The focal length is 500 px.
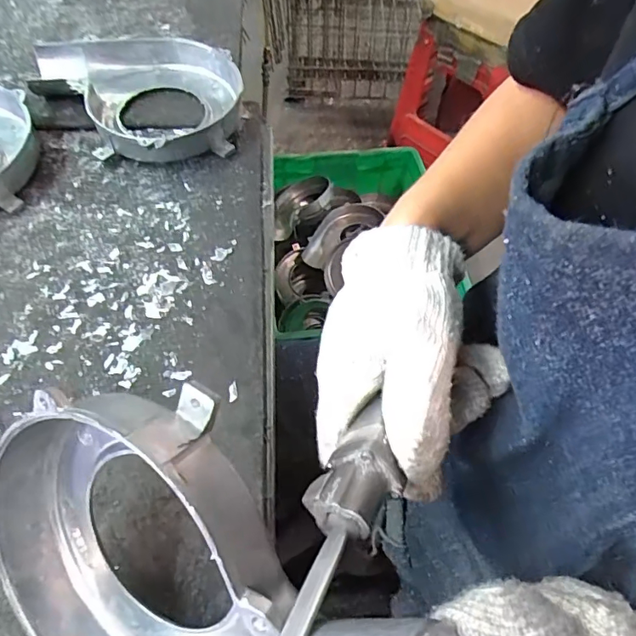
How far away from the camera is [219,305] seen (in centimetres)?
36.9

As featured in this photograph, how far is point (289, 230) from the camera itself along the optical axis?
109.6cm

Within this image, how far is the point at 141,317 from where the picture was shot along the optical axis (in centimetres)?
36.3

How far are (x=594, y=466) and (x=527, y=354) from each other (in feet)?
0.17

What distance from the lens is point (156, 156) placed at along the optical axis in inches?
17.39

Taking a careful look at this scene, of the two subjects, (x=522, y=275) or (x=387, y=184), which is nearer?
(x=522, y=275)

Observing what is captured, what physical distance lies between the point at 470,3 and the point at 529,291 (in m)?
1.12

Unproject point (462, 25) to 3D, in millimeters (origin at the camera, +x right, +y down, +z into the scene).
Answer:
(299, -607, 1036)

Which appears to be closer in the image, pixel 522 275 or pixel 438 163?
pixel 522 275

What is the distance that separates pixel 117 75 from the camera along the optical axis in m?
0.50

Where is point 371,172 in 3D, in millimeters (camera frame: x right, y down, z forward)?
(129, -353, 1210)

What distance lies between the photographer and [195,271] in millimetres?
389

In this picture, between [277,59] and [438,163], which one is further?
[277,59]

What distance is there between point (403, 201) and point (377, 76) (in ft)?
4.47

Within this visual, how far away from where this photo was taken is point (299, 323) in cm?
108.8

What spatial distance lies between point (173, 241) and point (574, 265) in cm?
32.2

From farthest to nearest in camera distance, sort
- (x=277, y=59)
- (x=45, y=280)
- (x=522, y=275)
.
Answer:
(x=277, y=59) > (x=45, y=280) > (x=522, y=275)

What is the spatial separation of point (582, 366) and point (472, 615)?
0.317ft

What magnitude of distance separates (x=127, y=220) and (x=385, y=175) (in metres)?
0.91

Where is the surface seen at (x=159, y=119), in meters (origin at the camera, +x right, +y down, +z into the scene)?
(-0.152, -0.190, 0.483)

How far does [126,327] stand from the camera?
357 mm

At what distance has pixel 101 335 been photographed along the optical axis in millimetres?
352

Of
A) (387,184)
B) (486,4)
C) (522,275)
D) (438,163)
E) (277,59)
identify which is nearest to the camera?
(522,275)
